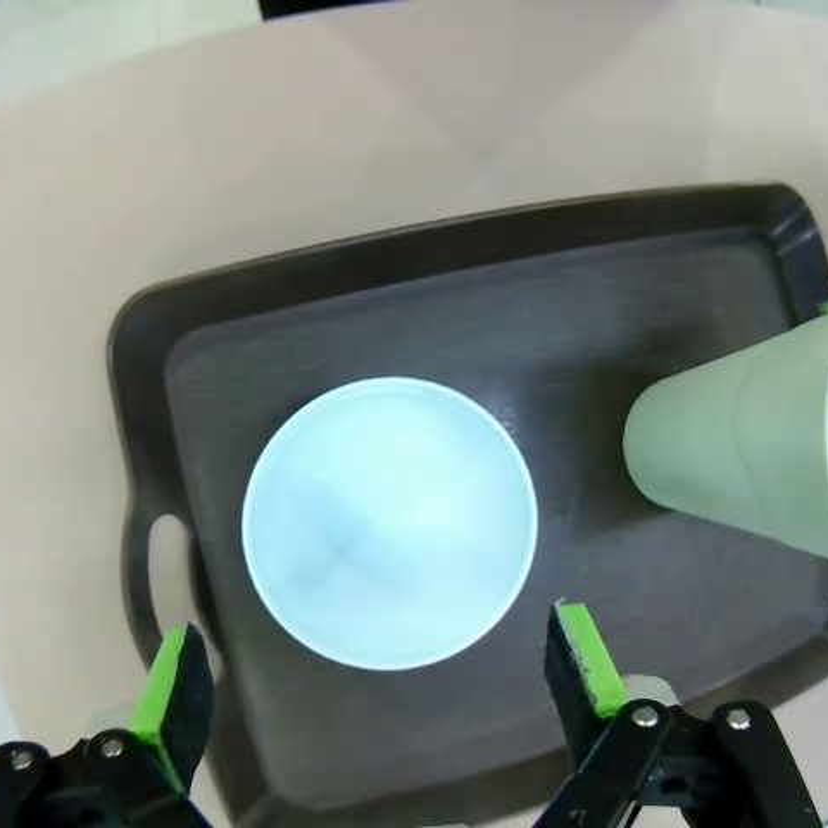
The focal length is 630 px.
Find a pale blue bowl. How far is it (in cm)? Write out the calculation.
Location: (388, 516)
Endpoints: (389, 378), (389, 670)
Span in the image = 670 − 378 = 292 px
Physical span ≈ 12.2 cm
Depth = focal length × physical span / span in the image = 630 × 12.2 / 292 = 26.3 cm
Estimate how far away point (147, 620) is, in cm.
27.1
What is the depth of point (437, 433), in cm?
26.8
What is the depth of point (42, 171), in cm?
27.8
